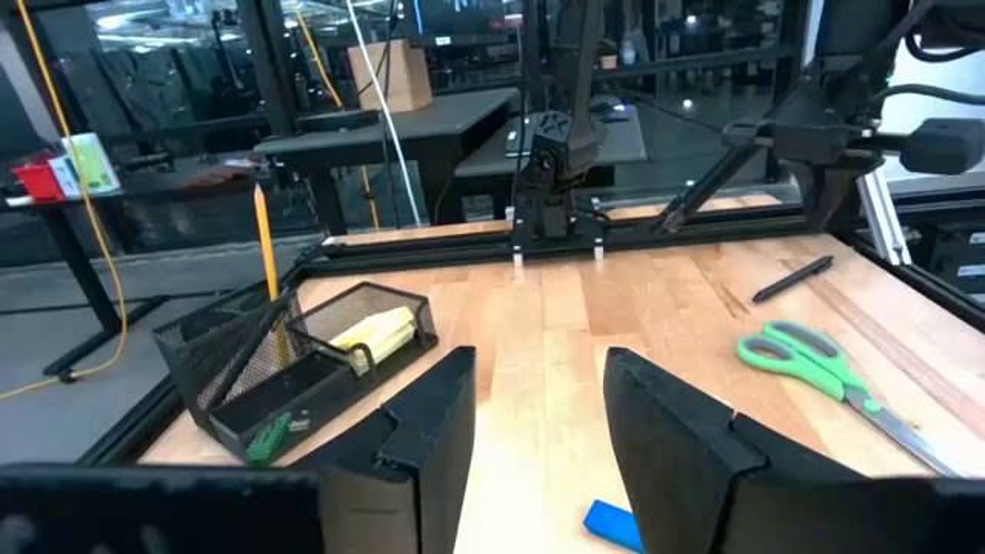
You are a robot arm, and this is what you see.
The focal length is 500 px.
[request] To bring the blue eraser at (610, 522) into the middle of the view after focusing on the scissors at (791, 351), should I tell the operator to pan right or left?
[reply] Left.
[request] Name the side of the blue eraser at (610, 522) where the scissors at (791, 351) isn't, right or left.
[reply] Left.
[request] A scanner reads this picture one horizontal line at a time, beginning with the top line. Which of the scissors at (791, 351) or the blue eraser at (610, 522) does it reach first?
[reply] The scissors.
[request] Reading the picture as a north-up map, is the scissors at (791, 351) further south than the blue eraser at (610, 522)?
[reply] No.
